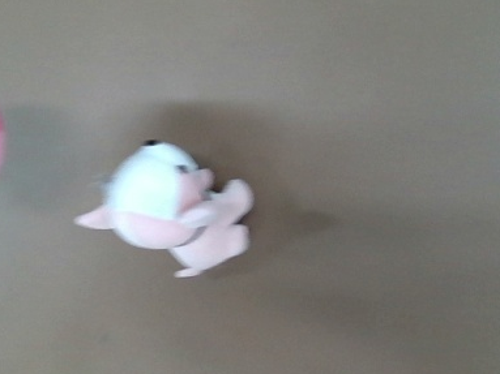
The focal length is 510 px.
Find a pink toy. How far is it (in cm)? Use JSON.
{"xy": [163, 205], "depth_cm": 50.5}
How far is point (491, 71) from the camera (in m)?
0.47
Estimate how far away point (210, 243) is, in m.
0.59
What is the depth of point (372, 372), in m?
0.58
